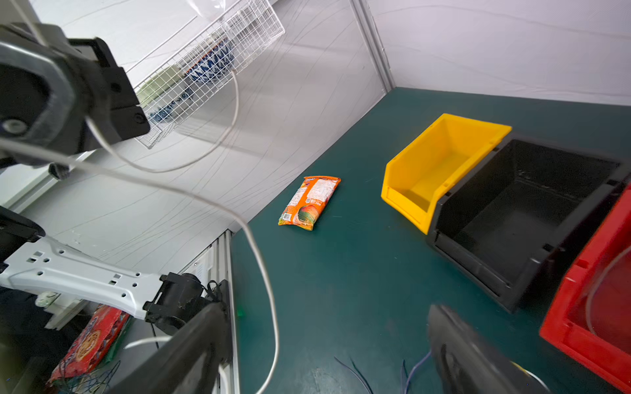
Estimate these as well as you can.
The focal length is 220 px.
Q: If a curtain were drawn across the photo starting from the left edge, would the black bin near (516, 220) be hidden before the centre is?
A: No
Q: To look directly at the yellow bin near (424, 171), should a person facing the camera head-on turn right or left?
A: Left
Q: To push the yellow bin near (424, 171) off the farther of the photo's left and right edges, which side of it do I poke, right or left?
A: Right
